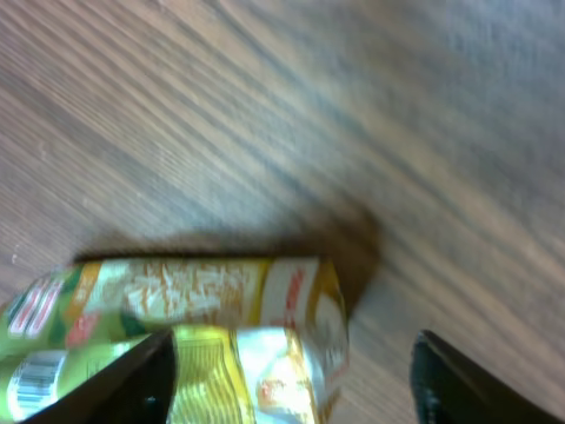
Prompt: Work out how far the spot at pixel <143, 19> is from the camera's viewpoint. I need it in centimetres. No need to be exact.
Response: Approximately 14 cm.

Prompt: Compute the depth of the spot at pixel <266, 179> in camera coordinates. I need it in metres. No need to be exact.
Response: About 0.15 m.

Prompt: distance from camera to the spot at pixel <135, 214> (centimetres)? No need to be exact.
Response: The depth is 17 cm.

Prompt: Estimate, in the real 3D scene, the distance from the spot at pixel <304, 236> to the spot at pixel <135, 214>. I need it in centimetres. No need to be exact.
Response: approx 8 cm

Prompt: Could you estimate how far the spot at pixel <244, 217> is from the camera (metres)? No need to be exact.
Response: About 0.16 m.

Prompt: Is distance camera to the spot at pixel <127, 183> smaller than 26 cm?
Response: yes

